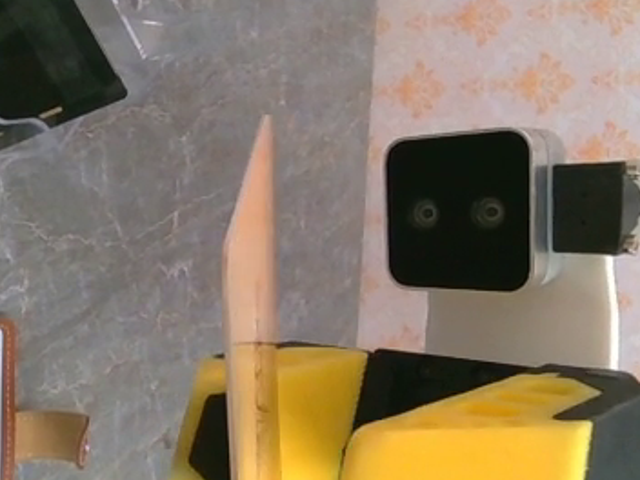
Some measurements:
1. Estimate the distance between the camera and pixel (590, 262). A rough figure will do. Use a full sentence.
Pixel (590, 262) has a depth from the camera of 7 inches.
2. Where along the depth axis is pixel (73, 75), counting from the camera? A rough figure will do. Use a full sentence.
The z-distance from the camera to pixel (73, 75) is 9 inches.
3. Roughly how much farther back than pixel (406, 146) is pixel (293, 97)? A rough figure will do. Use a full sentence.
The offset in depth of pixel (293, 97) relative to pixel (406, 146) is 14 inches.
